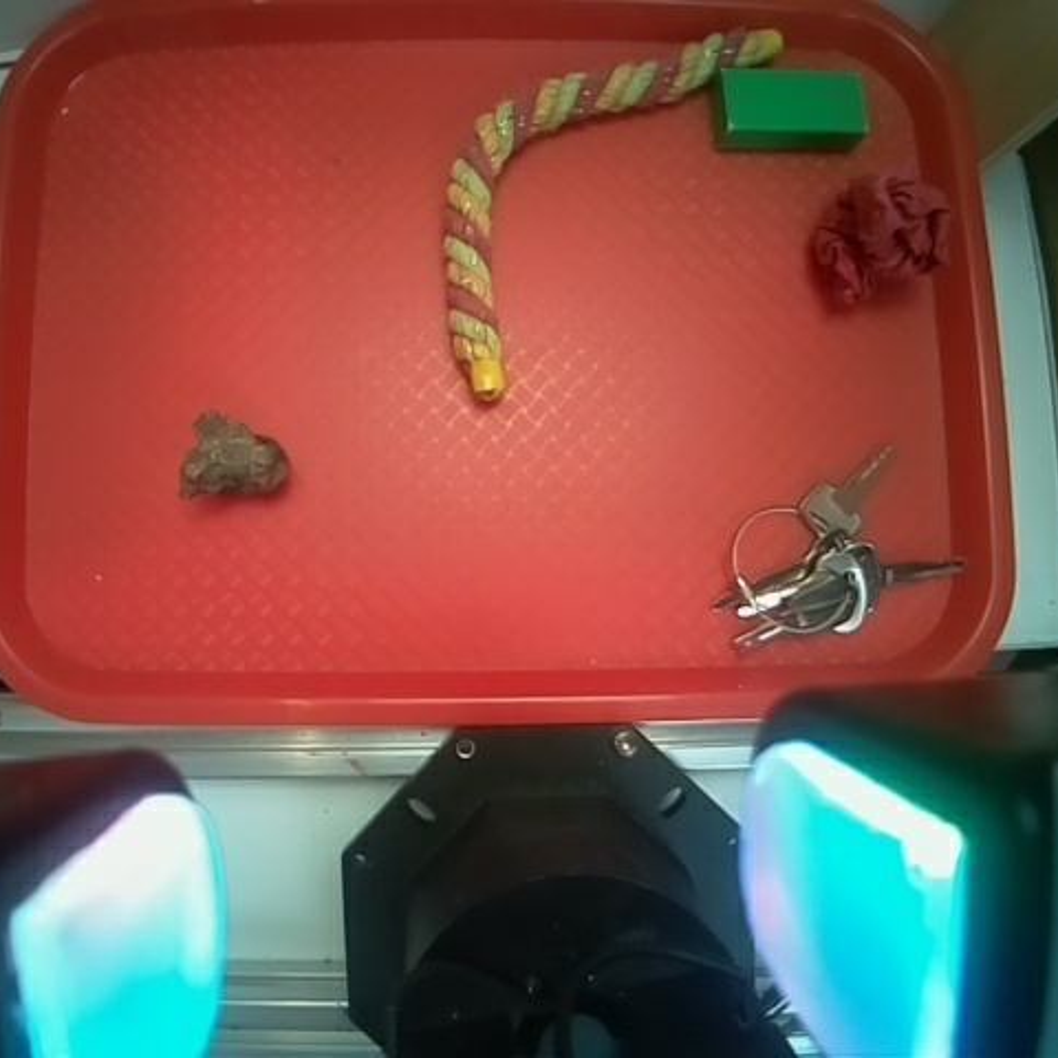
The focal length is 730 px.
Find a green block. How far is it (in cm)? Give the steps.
Pixel: (787, 109)
Endpoints: (792, 69), (792, 148)
Size in pixels = 148 - 69 = 79 px
Real size: about 3.3 cm
Distance = focal length * real size / size in pixels = 730 * 3.3 / 79 = 30.5 cm
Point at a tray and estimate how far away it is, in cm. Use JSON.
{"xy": [221, 265], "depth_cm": 29.0}
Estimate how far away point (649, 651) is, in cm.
28.8
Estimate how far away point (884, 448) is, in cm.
29.5
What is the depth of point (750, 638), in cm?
28.8
